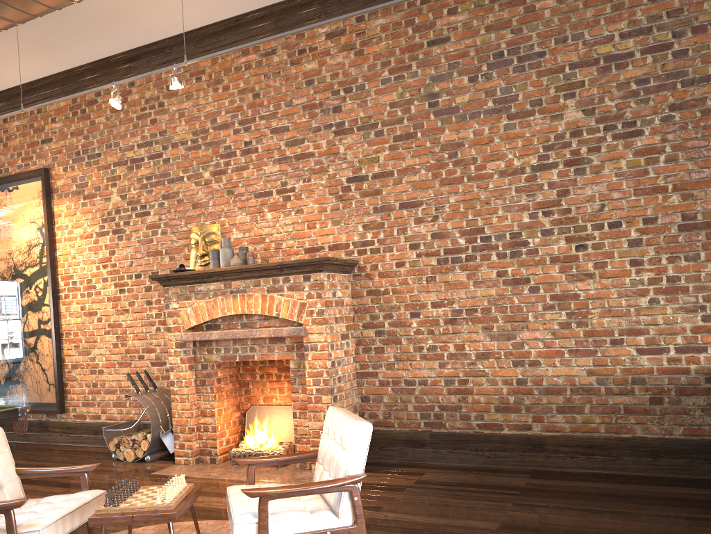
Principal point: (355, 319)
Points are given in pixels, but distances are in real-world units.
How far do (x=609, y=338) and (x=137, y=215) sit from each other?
512 cm

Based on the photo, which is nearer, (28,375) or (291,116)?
(291,116)

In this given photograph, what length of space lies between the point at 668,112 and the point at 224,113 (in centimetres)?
416

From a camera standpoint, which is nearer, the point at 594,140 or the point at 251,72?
the point at 594,140

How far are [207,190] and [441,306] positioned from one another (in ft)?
9.36

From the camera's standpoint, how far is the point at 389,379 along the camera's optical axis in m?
5.72

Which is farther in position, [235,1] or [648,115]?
[235,1]

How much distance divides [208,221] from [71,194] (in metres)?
2.09

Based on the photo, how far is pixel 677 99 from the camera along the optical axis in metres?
4.64

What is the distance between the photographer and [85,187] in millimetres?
7300

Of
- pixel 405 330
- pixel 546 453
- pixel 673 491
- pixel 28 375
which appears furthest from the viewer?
pixel 28 375

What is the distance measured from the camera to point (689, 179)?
4.62 m

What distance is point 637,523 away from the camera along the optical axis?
3.82 metres

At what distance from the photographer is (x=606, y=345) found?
4913 mm

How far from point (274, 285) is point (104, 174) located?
3025mm

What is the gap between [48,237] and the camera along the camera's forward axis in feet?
24.6

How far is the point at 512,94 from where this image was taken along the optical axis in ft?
16.9

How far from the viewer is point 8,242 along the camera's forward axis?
7.84m

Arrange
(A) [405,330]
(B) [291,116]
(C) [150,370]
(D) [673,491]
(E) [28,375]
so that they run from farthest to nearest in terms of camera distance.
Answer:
(E) [28,375] > (C) [150,370] > (B) [291,116] > (A) [405,330] > (D) [673,491]

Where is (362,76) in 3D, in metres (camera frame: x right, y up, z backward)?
(0.07, 2.26, -5.73)

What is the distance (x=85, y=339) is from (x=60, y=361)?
0.50m

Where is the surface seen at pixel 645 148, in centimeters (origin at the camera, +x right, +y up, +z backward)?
(223, 132, -474)

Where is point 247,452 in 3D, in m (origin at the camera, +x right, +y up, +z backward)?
(-1.03, -1.27, -5.89)
